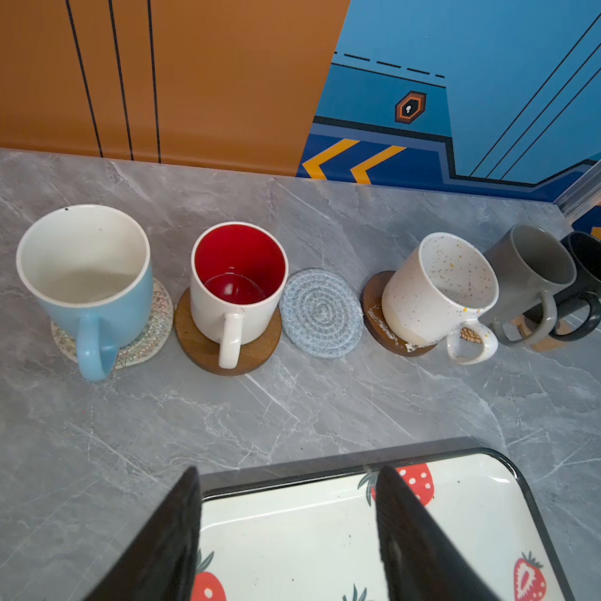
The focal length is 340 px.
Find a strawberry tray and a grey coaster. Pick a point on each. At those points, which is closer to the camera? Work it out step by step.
Strawberry tray: pixel (287, 535), depth ≈ 27.8 cm
Grey coaster: pixel (320, 307), depth ≈ 39.5 cm
Comparison: 27.8 < 39.5
Closer: strawberry tray
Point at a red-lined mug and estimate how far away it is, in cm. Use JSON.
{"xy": [240, 264], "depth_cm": 34.9}
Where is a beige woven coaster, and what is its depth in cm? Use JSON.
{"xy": [143, 347], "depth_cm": 32.0}
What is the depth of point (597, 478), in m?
0.387
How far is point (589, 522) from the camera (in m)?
0.358
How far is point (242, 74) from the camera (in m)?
0.401
